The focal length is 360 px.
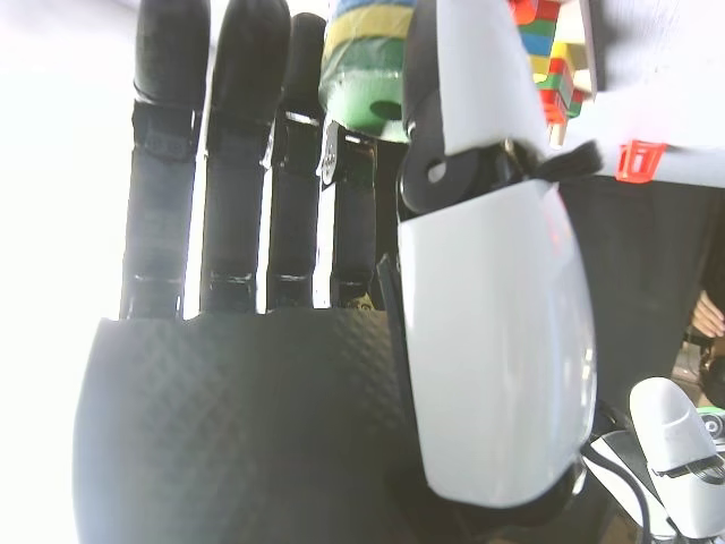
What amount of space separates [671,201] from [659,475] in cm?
88.3

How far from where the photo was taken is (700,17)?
6.26 inches

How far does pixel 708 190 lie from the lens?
0.83 meters

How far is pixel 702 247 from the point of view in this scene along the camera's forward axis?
2.798ft

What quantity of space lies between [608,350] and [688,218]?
0.38 m

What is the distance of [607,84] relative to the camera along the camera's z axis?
0.25 metres

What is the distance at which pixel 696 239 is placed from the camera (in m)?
0.85

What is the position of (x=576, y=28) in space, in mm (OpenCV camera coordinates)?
(97, -118, 160)

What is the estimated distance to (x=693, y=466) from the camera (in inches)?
7.85

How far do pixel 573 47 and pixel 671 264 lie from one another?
93.0cm

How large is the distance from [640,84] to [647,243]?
763 mm

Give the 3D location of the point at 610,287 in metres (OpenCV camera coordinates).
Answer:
(0.581, 0.012, 0.837)

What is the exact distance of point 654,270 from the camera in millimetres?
842

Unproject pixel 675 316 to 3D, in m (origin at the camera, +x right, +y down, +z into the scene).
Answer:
(0.772, 0.086, 0.863)

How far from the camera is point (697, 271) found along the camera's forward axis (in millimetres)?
859

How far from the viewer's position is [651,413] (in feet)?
0.68
